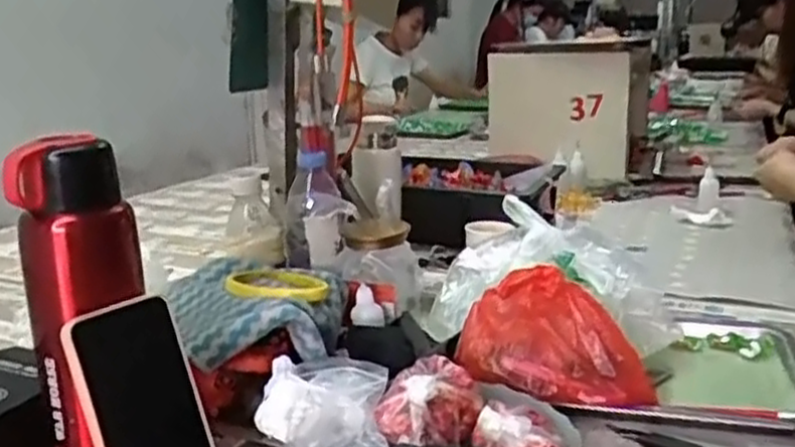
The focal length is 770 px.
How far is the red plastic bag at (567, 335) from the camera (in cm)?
65.3
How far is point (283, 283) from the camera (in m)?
0.726
